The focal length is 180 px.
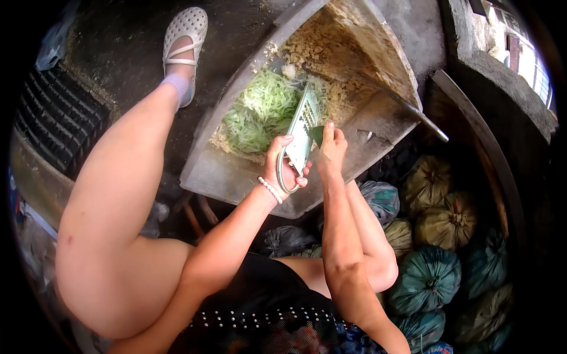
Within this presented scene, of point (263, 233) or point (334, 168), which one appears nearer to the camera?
point (334, 168)

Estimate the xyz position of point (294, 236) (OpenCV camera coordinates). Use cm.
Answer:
(4.3, 35.6, 95.7)

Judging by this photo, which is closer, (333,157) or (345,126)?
(333,157)

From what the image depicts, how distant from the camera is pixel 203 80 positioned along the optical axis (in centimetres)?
35.2

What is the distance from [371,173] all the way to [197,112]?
733 mm

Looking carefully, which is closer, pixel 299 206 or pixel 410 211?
pixel 299 206

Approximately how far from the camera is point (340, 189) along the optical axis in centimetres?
34.2

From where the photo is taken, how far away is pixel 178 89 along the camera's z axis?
0.251 metres

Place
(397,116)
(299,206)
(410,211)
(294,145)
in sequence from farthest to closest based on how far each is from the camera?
(410,211) → (299,206) → (397,116) → (294,145)

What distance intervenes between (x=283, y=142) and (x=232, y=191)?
0.674 feet

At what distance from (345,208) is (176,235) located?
93.4 centimetres

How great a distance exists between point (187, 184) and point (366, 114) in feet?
1.616

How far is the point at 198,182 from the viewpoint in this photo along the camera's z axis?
37.4 cm

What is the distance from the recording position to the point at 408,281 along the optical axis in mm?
480

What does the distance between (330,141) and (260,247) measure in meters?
0.790

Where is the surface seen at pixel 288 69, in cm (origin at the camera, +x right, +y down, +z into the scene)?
(0.4, -23.4, 37.0)

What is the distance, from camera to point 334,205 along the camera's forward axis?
13.44 inches

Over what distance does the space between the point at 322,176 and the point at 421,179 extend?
688 mm

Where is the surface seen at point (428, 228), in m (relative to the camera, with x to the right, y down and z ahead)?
(0.622, 0.250, 0.588)

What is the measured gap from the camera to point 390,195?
711 mm

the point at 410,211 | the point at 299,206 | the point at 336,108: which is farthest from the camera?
the point at 410,211

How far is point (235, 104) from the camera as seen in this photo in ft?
1.263

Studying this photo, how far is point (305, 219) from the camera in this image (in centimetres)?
98.4
